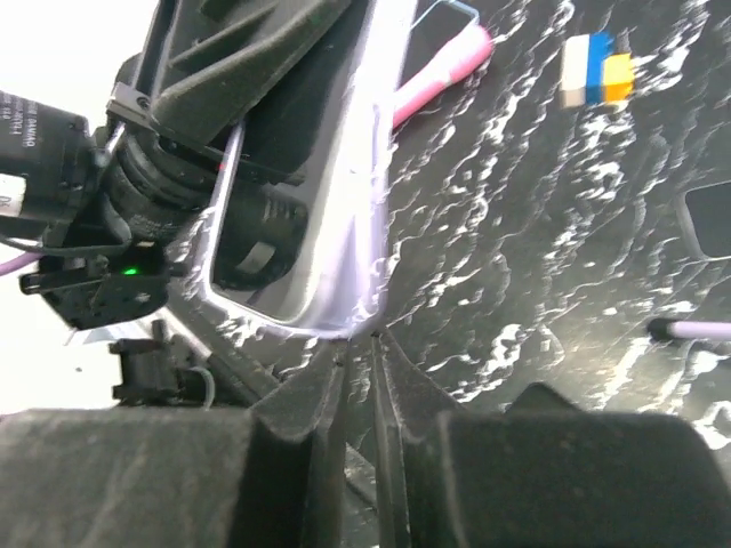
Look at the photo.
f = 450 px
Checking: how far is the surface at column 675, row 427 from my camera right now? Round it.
3 centimeters
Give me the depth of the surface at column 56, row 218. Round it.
21 centimeters
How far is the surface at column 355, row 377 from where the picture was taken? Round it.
49 centimeters
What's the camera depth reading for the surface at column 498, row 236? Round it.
47 centimeters
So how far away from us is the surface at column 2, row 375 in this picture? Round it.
38 centimeters
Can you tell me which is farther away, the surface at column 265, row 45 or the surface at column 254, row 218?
The surface at column 254, row 218
